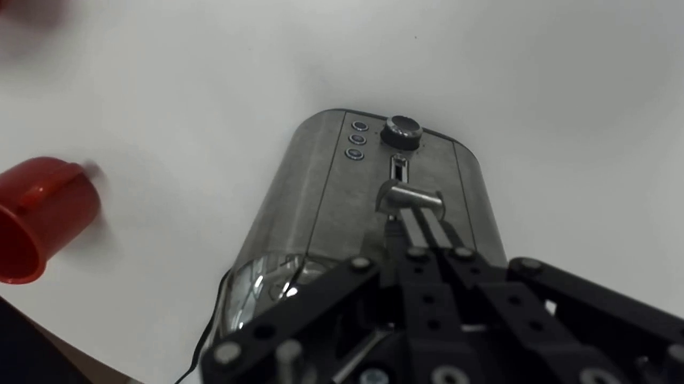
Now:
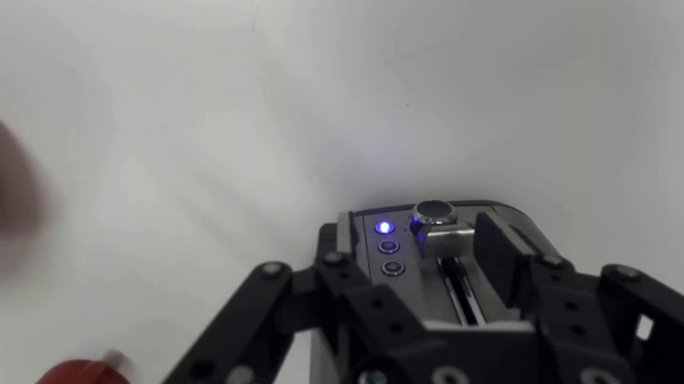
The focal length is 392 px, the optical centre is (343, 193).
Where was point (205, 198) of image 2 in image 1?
[214, 55]
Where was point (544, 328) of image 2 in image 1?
on the gripper
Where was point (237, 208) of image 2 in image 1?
[239, 75]
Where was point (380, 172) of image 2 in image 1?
[370, 89]
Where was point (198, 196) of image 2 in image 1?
[209, 51]
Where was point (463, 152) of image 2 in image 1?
[444, 98]
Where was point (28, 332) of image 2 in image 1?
[19, 118]
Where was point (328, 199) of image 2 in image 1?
[319, 96]
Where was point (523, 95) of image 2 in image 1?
[511, 68]
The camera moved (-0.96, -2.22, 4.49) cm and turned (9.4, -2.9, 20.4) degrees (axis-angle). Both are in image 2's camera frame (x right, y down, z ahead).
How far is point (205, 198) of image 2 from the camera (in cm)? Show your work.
Same point in image 1: (214, 55)
Lens distortion: small
With the camera's turn undone = (214, 55) rotated by (-9.4, 2.9, -20.4) degrees = (212, 171)
Shift in y = 171 − 198 = -27 px
Pixels from centre = 171 − 193 = -22 px
Depth = (focal length × move down − pixels from centre × move ahead) ÷ shift = (392 × (-2.22) − (-22) × 4.49) ÷ (-27) = (-870.24 − (-98.78)) ÷ (-27) = -771.46 ÷ (-27) = 28.6 cm
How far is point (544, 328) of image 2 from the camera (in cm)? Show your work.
Same point in image 1: it moves with the camera, so can't triangulate
Depth by eye ≈ 9.1 cm
